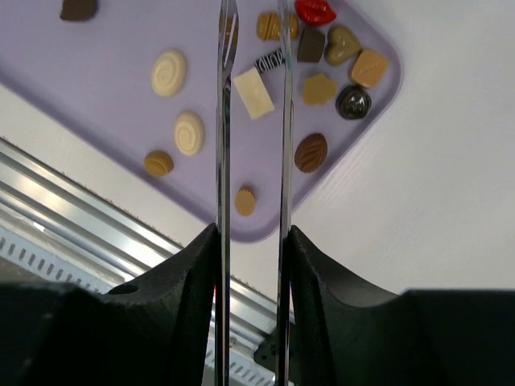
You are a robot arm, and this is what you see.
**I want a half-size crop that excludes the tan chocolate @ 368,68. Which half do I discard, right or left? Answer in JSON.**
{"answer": "right"}

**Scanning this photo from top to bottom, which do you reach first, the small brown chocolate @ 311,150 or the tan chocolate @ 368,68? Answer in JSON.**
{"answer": "the tan chocolate"}

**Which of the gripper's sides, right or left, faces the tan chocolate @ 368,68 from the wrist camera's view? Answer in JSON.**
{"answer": "right"}

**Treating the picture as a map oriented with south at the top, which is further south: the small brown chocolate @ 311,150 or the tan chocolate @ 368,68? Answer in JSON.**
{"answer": "the tan chocolate"}

